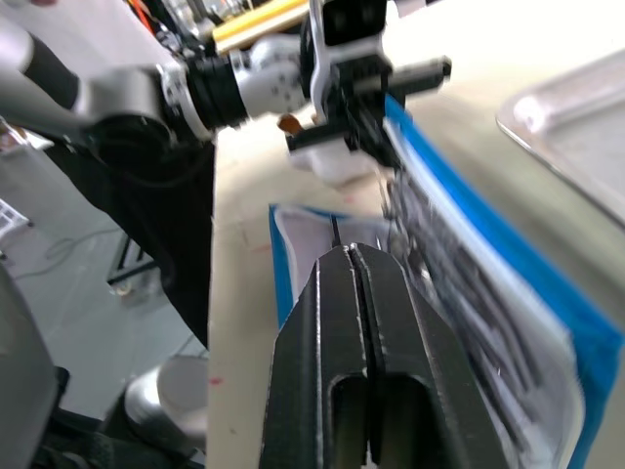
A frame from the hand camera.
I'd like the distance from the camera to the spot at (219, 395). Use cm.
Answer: 21.2 cm
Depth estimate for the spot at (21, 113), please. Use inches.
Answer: 11.3 in
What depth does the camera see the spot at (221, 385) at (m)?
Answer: 0.217 m
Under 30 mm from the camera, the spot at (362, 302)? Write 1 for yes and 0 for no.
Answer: 0
